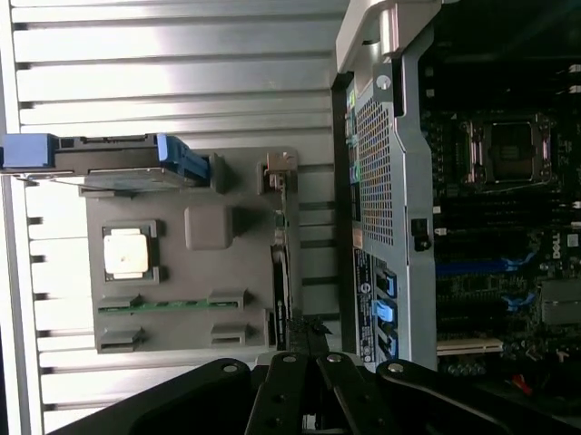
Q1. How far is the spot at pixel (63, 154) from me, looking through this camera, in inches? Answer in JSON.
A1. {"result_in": 8.5}

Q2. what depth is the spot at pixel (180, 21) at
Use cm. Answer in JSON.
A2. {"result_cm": 36.5}

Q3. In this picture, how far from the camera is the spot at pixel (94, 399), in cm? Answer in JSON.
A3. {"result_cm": 37.9}

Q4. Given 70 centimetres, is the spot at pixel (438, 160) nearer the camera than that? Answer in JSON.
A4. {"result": true}

